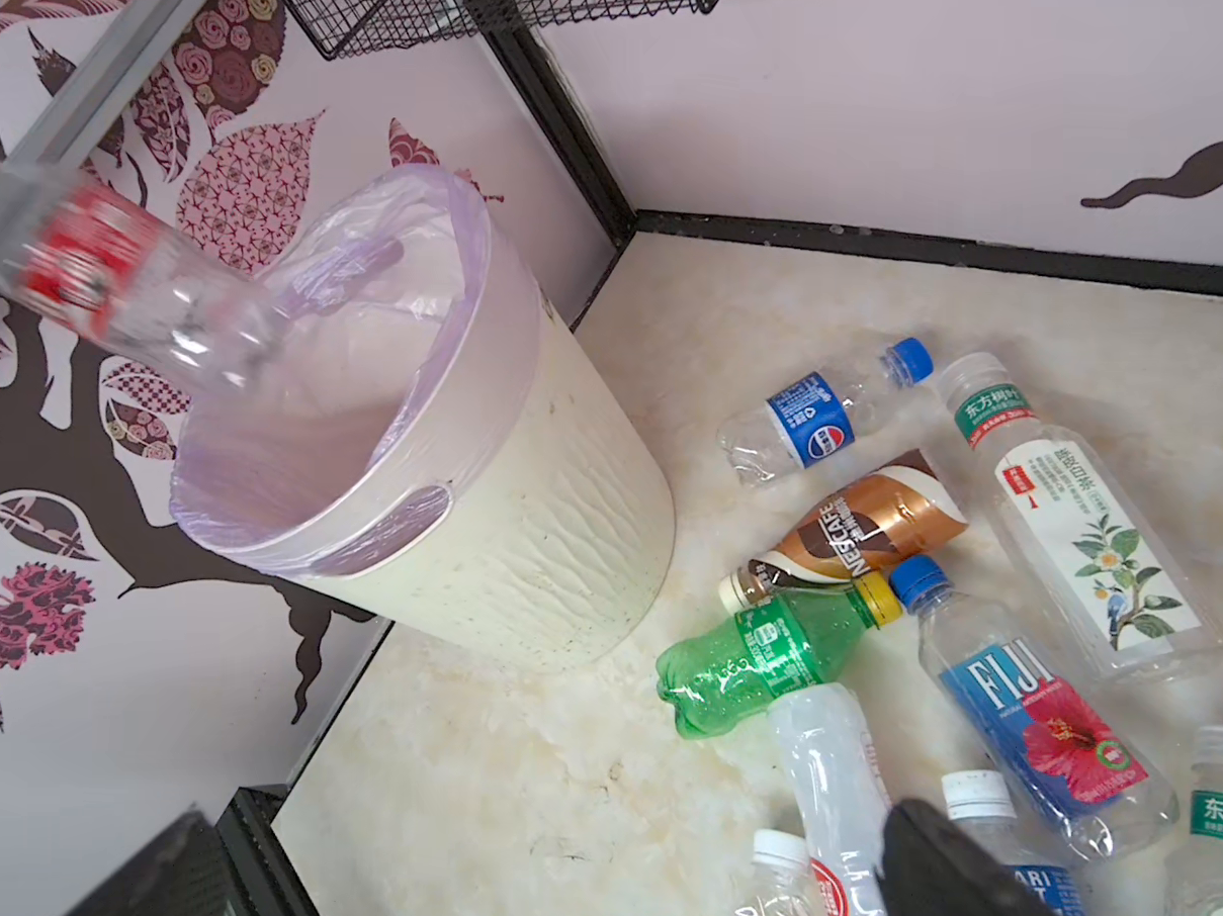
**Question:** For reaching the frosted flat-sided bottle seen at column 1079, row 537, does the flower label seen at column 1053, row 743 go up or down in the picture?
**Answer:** up

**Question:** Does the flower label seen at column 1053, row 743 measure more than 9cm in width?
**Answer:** no

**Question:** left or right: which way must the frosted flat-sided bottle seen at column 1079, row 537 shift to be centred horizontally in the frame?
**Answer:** left

